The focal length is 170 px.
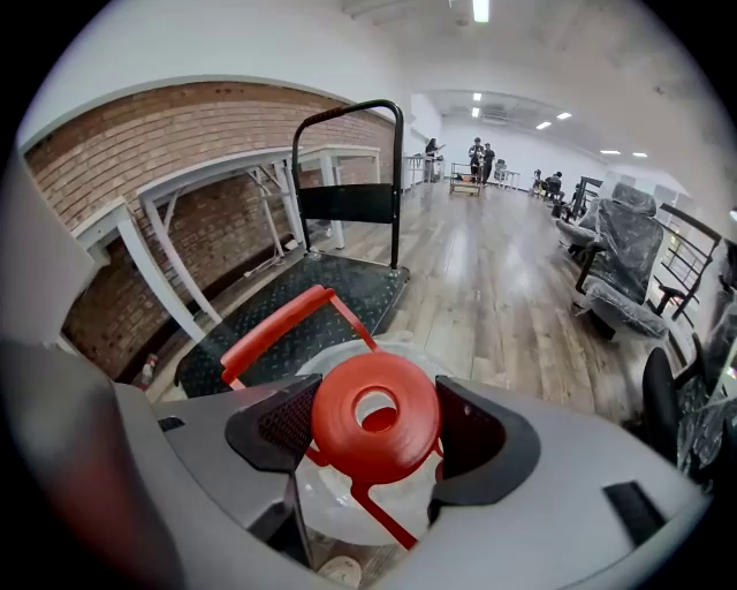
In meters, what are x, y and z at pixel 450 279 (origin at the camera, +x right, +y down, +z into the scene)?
(0.443, -0.089, 0.985)

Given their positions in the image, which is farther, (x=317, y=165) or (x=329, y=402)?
(x=317, y=165)

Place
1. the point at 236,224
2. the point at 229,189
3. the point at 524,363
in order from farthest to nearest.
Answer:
the point at 236,224 > the point at 229,189 > the point at 524,363

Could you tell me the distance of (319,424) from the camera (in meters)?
0.07

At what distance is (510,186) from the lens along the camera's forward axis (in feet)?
14.41

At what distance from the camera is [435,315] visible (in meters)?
0.78

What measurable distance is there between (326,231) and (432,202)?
6.506 feet

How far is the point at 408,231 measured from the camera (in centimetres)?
160.6

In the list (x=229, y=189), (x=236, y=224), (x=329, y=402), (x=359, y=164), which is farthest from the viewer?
(x=359, y=164)

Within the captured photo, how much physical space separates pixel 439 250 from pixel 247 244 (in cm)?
148.3

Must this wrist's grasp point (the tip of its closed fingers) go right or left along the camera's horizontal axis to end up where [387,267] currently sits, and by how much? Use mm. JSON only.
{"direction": "right", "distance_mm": 57}

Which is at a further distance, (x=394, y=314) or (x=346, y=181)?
(x=346, y=181)

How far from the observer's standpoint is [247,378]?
41.4 centimetres

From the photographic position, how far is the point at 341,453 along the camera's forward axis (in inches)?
2.37

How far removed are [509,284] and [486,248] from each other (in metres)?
0.50

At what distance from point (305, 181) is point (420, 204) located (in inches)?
69.26

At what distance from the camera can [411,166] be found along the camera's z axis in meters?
3.20

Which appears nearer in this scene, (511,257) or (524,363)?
(524,363)

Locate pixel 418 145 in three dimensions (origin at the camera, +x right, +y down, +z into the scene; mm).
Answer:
(1071, -3768, 3554)

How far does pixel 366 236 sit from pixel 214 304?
1.32 m

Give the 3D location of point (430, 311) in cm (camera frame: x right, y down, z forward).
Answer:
(25.6, 8.2, 80.3)

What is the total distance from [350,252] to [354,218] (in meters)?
0.66

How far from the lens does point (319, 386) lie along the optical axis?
80mm

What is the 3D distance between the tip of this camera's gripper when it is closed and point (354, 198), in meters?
0.65

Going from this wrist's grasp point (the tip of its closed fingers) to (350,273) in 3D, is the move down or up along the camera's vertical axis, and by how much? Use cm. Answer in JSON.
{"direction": "up", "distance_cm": 14.6}

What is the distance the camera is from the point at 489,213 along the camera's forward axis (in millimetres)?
2160

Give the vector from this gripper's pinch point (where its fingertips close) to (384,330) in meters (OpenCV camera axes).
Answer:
(0.041, 0.100, 0.631)
